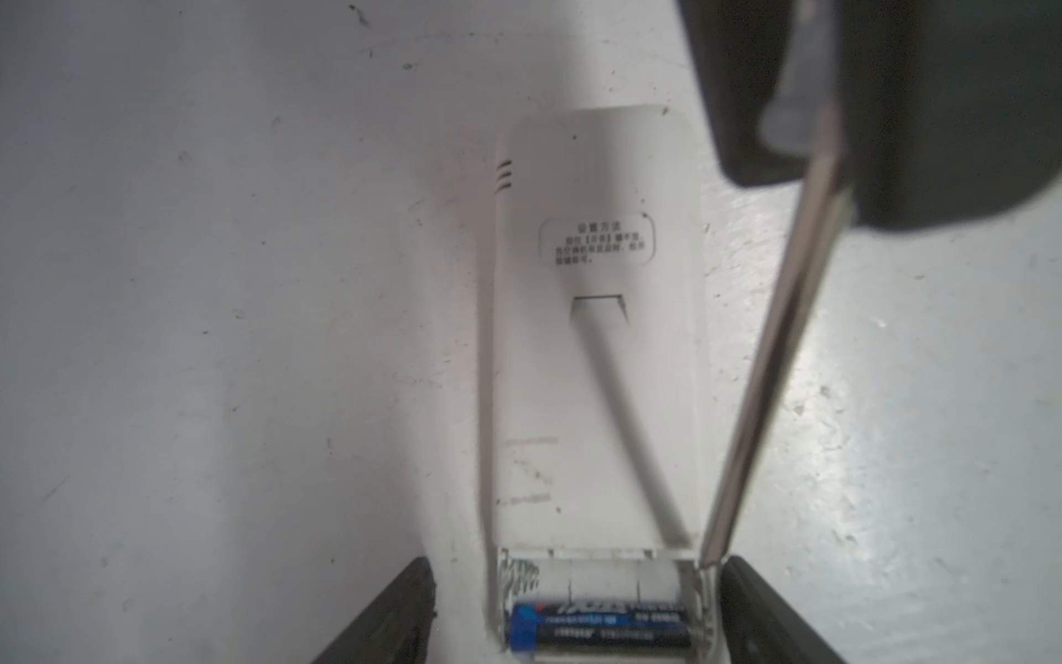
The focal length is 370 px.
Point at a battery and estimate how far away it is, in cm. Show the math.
Position in the image: (603, 628)
Edge pixels: (510, 626), (690, 628)
Span in pixels = √((690 − 510)² + (628 − 626)²) = 180 px
Actual span ≈ 4.4 cm
Distance from the camera = focal length × actual span / span in pixels = 370 × 4.4 / 180 = 9.0 cm
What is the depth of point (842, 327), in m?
0.10
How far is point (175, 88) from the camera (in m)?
0.12
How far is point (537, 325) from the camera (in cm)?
9.3
